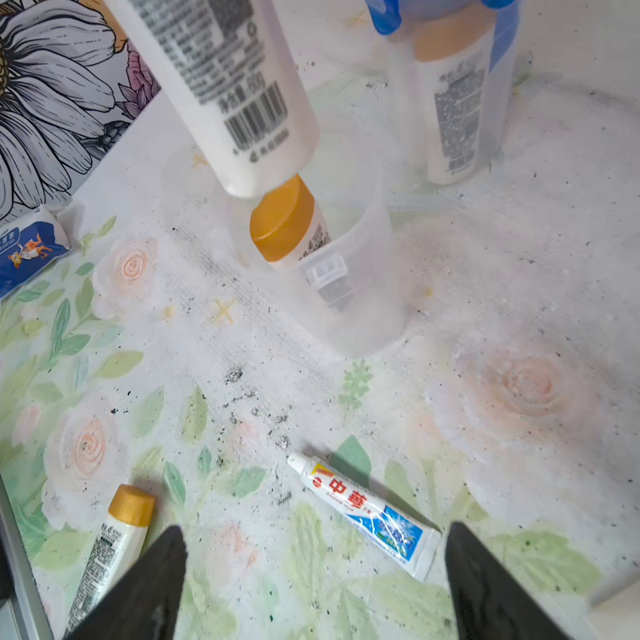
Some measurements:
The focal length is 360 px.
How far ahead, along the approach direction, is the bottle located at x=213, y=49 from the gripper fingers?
50 mm
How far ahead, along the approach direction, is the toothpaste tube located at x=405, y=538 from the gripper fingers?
80 mm
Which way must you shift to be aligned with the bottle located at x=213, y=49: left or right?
left
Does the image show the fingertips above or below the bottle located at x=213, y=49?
below
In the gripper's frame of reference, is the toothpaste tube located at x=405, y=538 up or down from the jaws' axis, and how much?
down 112 mm
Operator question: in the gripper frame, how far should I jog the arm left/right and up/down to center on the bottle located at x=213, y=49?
left 26 mm; up 108 mm
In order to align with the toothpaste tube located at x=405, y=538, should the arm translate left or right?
right
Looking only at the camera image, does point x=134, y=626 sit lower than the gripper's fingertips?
yes
